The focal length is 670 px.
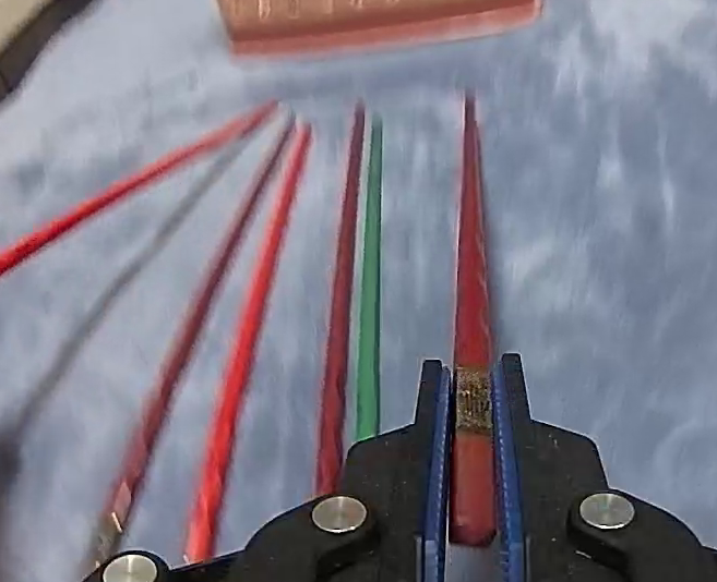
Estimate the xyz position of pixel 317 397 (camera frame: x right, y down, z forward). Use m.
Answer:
(-0.014, 0.036, 0.227)

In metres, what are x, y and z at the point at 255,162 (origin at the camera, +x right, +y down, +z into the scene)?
(-0.049, -0.059, 0.312)

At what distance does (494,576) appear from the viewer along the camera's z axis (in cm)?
17.3

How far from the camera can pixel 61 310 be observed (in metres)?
0.287

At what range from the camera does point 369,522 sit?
0.076 m

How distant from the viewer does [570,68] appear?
291 millimetres

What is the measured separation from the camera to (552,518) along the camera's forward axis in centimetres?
7.6

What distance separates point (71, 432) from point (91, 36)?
358 mm

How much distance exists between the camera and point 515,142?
273 millimetres

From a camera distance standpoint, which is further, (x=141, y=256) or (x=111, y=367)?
(x=141, y=256)

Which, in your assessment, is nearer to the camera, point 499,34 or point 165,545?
point 165,545

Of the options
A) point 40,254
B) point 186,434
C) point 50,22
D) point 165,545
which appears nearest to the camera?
point 165,545

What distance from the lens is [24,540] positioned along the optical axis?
222 mm

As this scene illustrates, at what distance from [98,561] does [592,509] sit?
0.194m

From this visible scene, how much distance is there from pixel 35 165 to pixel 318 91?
18.2cm

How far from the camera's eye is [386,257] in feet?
0.841

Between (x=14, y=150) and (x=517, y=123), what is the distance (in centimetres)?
31.4

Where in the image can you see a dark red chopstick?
(473, 245)
